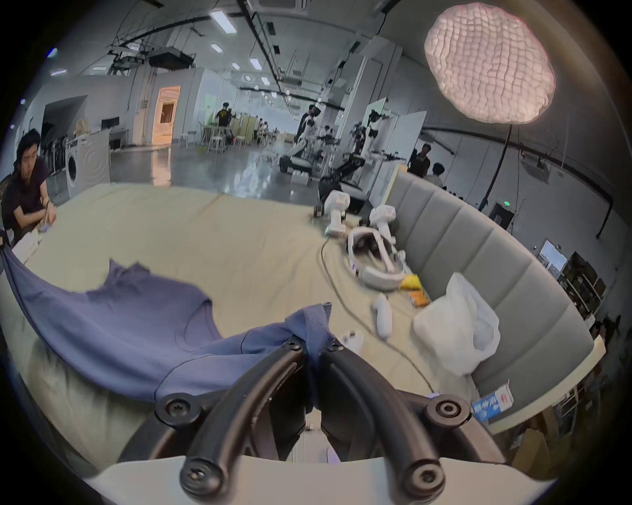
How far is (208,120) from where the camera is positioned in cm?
466.7

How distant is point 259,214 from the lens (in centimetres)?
77.5

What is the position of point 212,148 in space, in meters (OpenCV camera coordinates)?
(-2.904, -2.923, 4.207)

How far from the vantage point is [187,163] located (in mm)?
3070

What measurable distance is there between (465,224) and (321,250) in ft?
1.704

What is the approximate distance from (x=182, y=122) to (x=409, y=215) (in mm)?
7295

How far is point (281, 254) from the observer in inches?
23.13

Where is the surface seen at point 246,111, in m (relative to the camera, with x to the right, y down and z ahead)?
(-2.383, -4.821, 4.904)

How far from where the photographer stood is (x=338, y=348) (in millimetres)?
86

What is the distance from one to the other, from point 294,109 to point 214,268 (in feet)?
22.266

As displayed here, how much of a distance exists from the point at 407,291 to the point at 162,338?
707 mm

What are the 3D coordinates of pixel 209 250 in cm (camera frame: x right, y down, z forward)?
(-31.8, -0.6, 50.0)

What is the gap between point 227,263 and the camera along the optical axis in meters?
0.484

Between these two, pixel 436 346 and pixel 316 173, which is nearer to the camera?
pixel 436 346

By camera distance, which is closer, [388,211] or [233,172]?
[388,211]

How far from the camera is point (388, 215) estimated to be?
79.6 cm

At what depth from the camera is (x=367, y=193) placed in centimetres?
334.8

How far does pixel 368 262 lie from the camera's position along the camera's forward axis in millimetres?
655

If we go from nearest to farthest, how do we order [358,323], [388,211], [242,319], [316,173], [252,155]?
[242,319] < [358,323] < [388,211] < [316,173] < [252,155]

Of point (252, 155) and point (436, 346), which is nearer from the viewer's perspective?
point (436, 346)

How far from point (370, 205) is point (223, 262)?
3.033 meters

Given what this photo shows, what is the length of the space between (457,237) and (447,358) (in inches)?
15.42

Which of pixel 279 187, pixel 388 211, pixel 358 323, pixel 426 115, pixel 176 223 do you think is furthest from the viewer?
pixel 279 187
